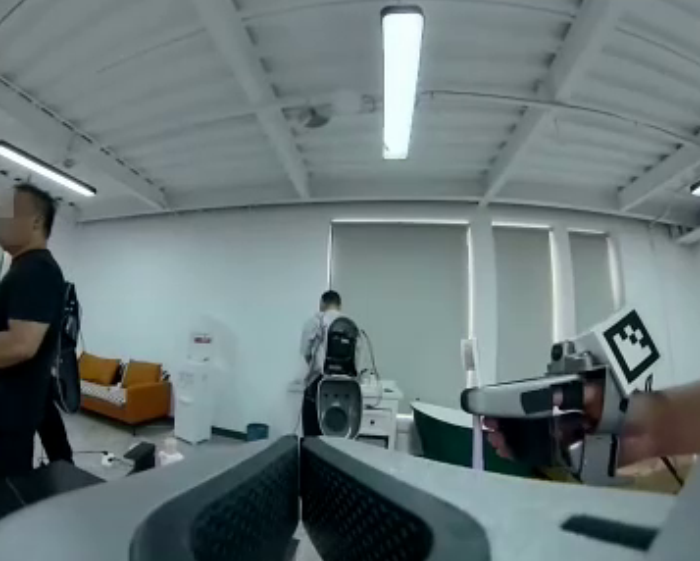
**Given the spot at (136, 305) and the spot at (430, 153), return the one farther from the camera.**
the spot at (136, 305)

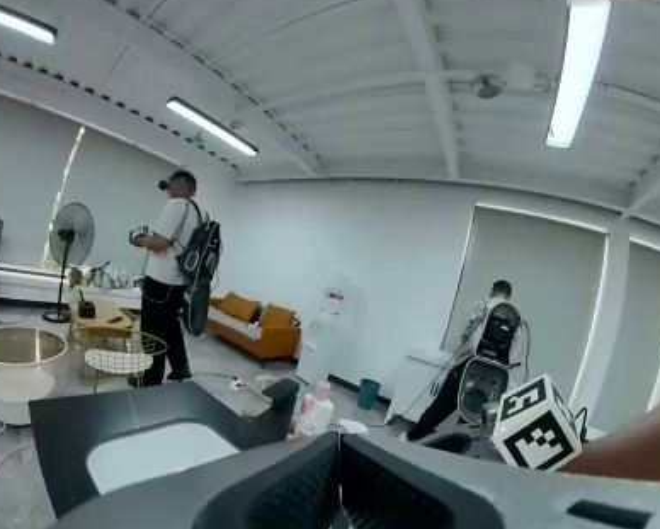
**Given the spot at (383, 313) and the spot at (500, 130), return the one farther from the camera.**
the spot at (383, 313)

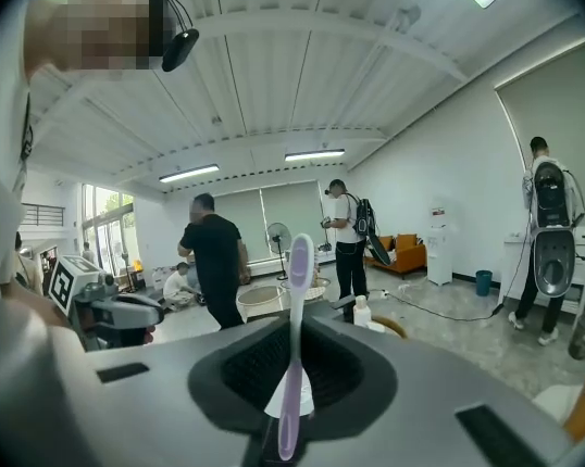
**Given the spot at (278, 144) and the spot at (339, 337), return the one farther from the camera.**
the spot at (278, 144)

